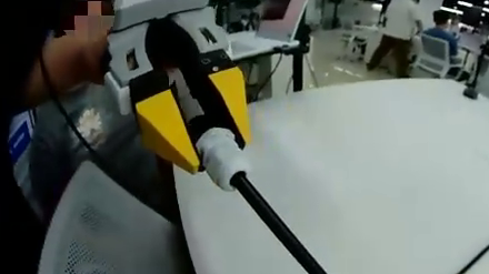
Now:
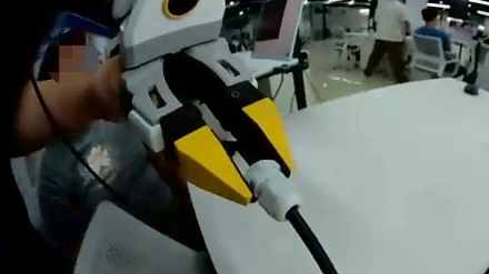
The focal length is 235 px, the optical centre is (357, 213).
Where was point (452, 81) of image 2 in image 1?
[452, 83]
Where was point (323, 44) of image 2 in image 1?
[331, 34]
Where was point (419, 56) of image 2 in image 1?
[424, 56]
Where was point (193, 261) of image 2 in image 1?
[168, 232]
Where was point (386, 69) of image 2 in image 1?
[389, 65]
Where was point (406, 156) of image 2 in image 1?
[393, 149]
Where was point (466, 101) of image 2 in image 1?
[462, 104]
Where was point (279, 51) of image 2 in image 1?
[282, 32]
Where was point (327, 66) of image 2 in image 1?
[331, 55]
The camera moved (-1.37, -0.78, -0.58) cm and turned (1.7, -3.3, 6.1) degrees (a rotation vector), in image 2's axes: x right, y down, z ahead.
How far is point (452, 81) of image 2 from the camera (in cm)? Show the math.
Same point in image 1: (452, 83)
Lens distortion: too large to triangulate
Estimated depth: about 96.6 cm
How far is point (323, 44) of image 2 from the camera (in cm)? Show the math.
Same point in image 1: (331, 34)
Lens distortion: too large to triangulate
Estimated depth: about 430.5 cm
